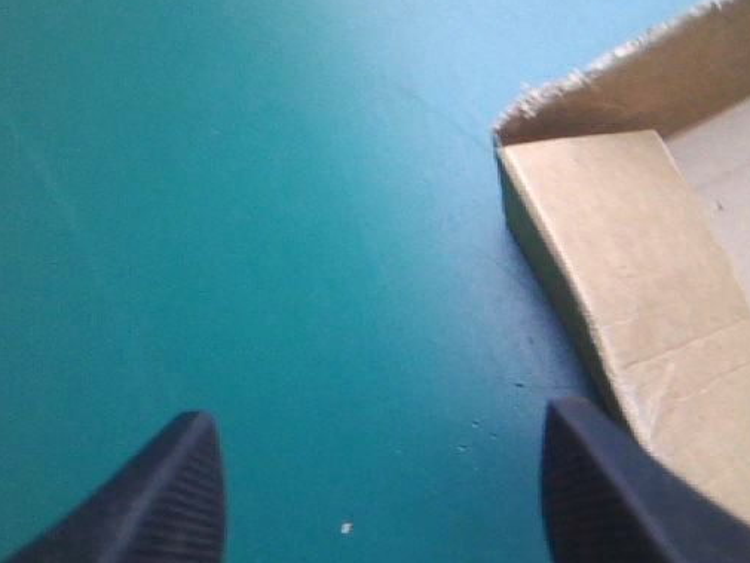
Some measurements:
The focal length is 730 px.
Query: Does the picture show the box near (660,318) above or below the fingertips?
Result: Above.
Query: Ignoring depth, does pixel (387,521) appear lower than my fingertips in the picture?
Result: Yes.
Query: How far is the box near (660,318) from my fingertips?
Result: 19.6 centimetres.
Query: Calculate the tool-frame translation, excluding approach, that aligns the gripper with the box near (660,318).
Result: Right 11.0 centimetres, then down 4.7 centimetres.
